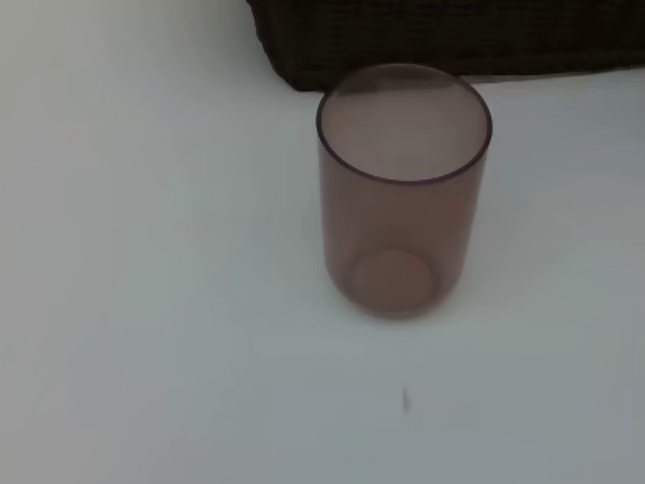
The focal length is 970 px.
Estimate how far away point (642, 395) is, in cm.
41.7
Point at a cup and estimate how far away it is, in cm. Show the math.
Position in the image: (404, 129)
Opposite edges: (404, 64), (404, 314)
Apparent size = 314 - 64 = 250 px
Actual size: about 10.6 cm
Distance = focal length * actual size / apparent size = 970 * 10.6 / 250 = 41.1 cm
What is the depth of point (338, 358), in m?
0.421
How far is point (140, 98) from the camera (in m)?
0.514
